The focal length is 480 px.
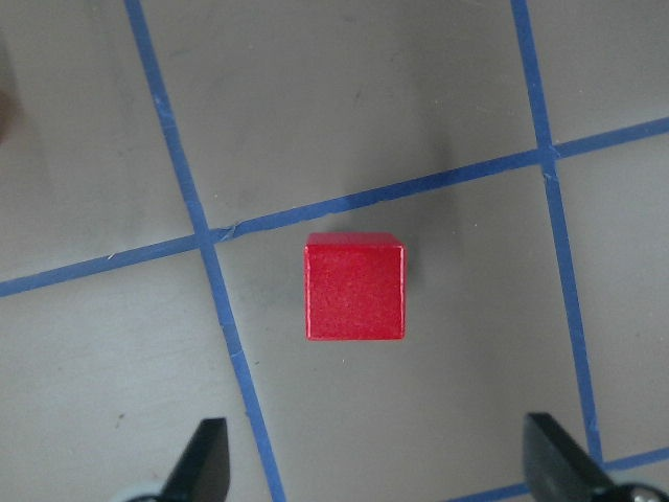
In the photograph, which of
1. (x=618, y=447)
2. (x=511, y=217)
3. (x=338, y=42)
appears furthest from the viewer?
(x=618, y=447)

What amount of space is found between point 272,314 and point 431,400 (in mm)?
131

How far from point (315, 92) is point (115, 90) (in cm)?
12.9

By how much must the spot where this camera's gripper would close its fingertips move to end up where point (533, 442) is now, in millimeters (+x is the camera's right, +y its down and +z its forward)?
(44, -5, -23)

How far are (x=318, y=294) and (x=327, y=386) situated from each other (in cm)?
13.1

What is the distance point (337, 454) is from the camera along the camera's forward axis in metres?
0.355

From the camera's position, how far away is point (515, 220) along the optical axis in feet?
1.088

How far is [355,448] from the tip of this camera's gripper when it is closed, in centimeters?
21.4

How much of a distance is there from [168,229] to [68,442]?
0.176 metres

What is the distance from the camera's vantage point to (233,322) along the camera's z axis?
0.338m

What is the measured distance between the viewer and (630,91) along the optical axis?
1.048ft

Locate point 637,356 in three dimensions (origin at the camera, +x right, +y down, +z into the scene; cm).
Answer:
(21.5, 7.9, 34.9)

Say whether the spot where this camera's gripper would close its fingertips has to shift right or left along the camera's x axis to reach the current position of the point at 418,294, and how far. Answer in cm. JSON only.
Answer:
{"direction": "right", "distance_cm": 4.4}

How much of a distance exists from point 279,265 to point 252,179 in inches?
2.40

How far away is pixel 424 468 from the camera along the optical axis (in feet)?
1.178

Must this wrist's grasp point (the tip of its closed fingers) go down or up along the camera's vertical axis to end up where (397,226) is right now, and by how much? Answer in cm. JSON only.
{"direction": "up", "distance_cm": 7.5}

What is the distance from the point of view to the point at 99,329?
13.24 inches

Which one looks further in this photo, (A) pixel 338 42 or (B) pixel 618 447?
(B) pixel 618 447

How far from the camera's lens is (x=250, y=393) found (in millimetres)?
347

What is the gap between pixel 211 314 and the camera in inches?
13.26

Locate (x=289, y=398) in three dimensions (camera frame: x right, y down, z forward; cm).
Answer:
(-3.7, 10.9, 34.8)

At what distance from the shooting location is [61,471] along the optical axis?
1.156 ft

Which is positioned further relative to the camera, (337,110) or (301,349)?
(301,349)

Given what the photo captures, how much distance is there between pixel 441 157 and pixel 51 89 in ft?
0.846

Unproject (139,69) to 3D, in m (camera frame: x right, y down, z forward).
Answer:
(-0.129, -0.115, 0.310)

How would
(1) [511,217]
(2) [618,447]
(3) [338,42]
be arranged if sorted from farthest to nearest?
(2) [618,447], (1) [511,217], (3) [338,42]
